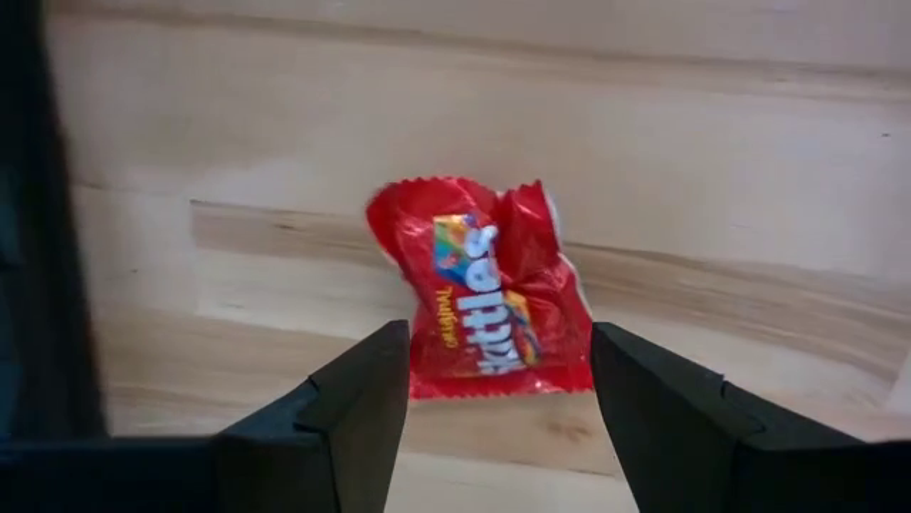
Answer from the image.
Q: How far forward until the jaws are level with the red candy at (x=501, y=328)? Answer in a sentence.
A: Along where the gripper points, the separation between its tips and the red candy at (x=501, y=328) is 2.0 cm.
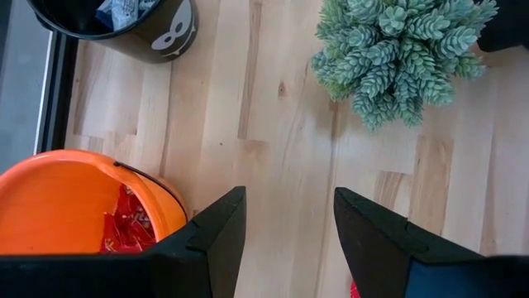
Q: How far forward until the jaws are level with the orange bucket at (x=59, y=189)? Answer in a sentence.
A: Along where the gripper points, the separation between its tips and the orange bucket at (x=59, y=189) is 12.9 cm.
